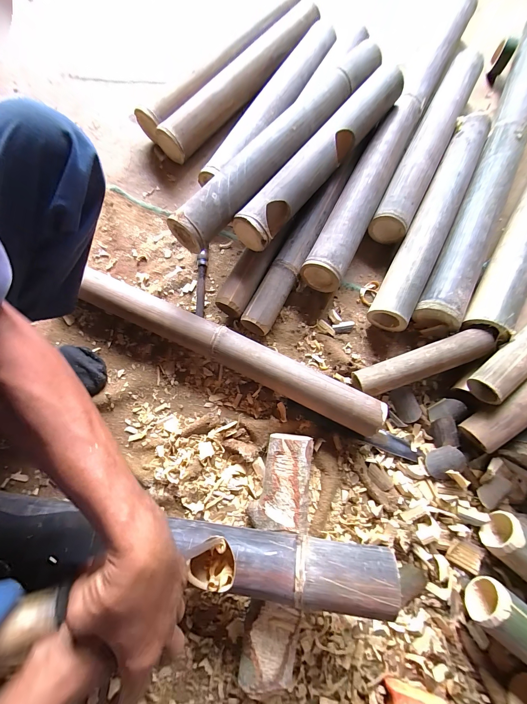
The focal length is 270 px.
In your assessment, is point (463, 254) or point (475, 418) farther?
point (463, 254)

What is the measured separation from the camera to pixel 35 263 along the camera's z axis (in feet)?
1.14

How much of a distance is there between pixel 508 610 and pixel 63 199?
75.1 centimetres

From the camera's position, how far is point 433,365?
46.7 cm

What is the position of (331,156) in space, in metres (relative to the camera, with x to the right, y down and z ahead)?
(0.130, -0.370, 0.519)

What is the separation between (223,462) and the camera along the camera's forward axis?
483mm

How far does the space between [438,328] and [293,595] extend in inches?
18.93

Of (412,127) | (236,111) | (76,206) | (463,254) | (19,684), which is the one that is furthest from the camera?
(236,111)

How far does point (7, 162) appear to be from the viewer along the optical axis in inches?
10.78

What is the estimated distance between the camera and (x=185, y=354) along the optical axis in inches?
21.09

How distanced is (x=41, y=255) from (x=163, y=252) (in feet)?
0.91

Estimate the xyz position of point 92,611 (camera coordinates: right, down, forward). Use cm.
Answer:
(-13.2, 20.0, 21.1)

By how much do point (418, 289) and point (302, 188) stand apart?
0.922 ft

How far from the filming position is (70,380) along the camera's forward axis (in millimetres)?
259

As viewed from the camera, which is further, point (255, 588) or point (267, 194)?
point (267, 194)

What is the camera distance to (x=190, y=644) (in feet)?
1.35

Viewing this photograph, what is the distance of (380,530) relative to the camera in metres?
0.45

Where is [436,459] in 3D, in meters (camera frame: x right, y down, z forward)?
(0.296, 0.183, 0.467)

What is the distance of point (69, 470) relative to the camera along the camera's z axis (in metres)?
0.23

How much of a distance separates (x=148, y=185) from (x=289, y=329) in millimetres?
471

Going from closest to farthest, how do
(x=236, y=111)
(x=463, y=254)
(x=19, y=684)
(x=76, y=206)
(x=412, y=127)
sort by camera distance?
(x=19, y=684)
(x=76, y=206)
(x=463, y=254)
(x=412, y=127)
(x=236, y=111)

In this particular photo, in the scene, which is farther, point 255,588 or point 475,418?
point 475,418

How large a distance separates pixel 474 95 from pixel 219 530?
112.6 centimetres
